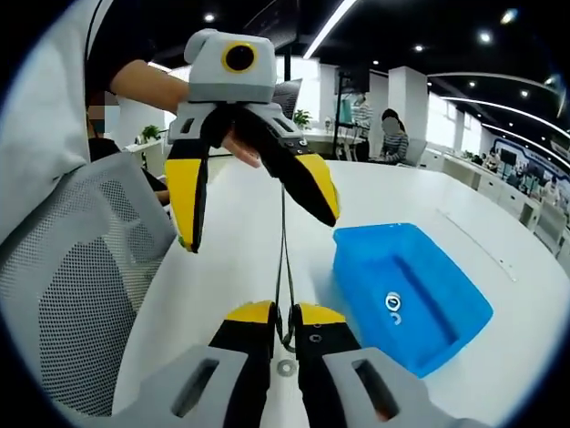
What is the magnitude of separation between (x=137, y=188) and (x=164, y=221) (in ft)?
0.230

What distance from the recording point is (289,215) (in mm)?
336

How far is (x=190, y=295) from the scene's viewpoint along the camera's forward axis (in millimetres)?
174

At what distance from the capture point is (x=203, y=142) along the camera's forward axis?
10.5cm

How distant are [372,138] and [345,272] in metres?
4.894

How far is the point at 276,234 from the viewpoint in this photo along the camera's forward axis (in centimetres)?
28.4

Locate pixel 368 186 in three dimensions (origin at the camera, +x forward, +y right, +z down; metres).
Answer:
(0.500, 0.233, -0.078)

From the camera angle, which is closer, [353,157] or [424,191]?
[424,191]

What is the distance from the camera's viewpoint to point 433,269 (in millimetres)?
167

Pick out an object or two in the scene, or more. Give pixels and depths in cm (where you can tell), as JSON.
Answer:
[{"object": "white bench", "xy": [231, 262], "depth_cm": 22.6}, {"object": "blue rectangular plastic container", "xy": [441, 313]}]

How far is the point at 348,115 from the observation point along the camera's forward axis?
5.526ft

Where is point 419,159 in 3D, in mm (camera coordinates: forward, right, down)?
(1896, 1664, -679)

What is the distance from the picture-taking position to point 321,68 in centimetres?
345.4

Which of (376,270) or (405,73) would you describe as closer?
(376,270)

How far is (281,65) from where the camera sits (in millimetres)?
3371

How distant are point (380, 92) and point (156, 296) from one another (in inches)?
209.12

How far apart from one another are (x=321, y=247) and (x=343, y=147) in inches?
89.41

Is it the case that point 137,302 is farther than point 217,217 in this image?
No
